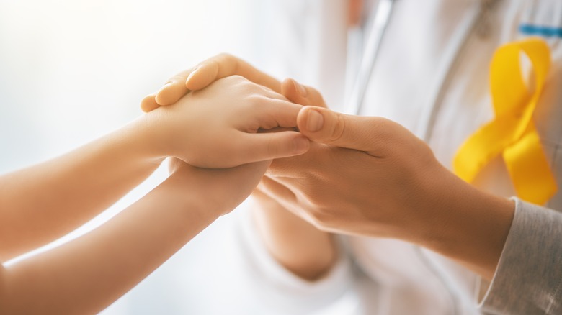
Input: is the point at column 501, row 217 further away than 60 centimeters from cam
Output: no
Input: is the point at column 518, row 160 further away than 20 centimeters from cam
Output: yes
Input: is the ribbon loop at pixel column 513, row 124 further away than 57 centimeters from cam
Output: no
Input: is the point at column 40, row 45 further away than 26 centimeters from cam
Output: yes
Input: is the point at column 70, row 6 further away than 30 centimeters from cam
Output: yes
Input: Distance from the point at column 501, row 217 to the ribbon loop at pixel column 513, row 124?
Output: ~6.8 centimeters
